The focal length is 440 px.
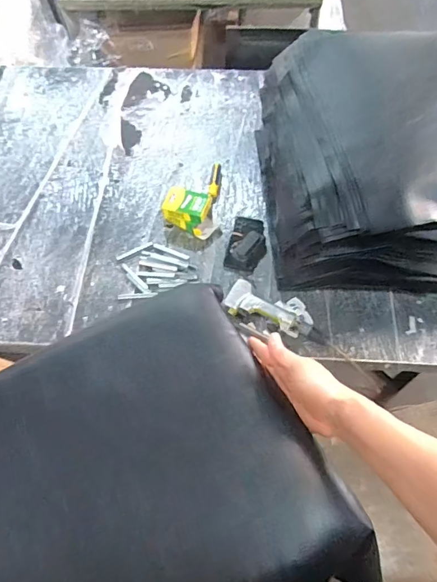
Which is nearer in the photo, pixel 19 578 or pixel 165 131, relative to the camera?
pixel 19 578

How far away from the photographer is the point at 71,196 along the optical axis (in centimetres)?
126.9

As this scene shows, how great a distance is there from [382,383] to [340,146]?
109.8cm

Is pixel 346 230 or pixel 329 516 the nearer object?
pixel 329 516

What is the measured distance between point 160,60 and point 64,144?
1262 mm

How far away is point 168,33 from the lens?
2297 millimetres

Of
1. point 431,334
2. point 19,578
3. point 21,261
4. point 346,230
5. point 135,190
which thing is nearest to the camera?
point 19,578

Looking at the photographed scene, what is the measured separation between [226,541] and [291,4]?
7.423 ft

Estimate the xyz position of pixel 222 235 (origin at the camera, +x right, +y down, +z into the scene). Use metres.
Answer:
(0.011, -0.147, 1.185)

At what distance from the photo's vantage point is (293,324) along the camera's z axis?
1.02m

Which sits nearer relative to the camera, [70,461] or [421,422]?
[70,461]

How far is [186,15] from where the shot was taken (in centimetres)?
224.4

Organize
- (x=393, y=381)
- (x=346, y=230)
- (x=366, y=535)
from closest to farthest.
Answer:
(x=366, y=535), (x=346, y=230), (x=393, y=381)

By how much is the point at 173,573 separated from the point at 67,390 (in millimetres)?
242

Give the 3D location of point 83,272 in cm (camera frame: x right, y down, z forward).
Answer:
(-35.0, -4.8, 114.3)

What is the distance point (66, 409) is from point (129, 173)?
929 mm

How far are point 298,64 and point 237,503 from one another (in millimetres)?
1024

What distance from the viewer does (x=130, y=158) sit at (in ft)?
4.41

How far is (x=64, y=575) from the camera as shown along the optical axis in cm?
44.0

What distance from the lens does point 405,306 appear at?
106.7 cm

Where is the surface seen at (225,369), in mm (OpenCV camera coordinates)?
(9, 104, 580)

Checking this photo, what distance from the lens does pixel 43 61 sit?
2006 millimetres

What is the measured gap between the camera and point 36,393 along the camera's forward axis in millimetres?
545
